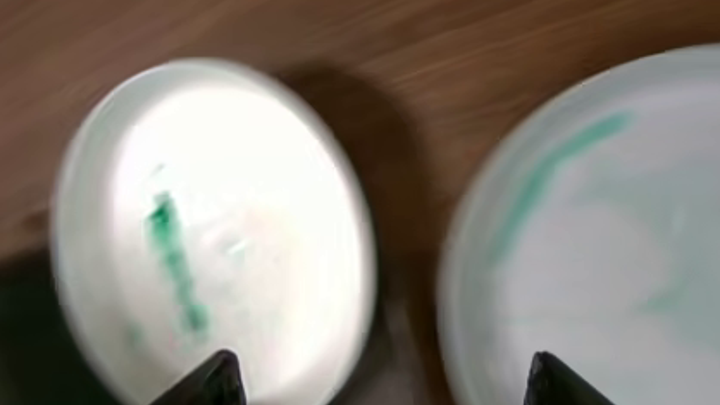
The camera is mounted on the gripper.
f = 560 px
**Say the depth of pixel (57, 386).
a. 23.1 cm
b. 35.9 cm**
b. 35.9 cm

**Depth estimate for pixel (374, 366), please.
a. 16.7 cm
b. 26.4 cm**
b. 26.4 cm

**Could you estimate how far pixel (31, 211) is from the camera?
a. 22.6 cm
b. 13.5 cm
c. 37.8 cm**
c. 37.8 cm

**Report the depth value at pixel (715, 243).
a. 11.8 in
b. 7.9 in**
b. 7.9 in

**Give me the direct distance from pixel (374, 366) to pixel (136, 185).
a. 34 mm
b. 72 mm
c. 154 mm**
c. 154 mm

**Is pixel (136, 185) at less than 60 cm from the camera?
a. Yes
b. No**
a. Yes

